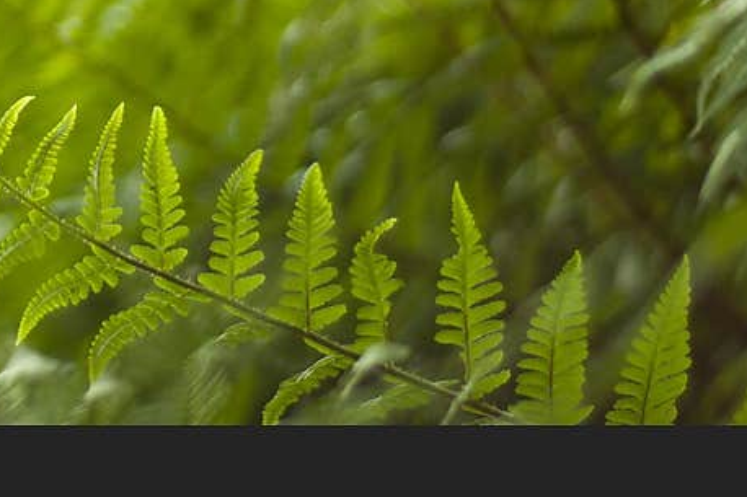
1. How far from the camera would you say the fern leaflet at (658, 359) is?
544 millimeters
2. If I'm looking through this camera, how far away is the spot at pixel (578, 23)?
805 millimeters
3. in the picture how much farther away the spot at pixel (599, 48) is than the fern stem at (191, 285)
241 millimeters
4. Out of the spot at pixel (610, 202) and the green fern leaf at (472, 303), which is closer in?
The green fern leaf at (472, 303)
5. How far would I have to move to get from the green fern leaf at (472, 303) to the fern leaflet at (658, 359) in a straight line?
55 millimeters
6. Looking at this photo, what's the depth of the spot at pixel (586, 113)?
807 millimeters
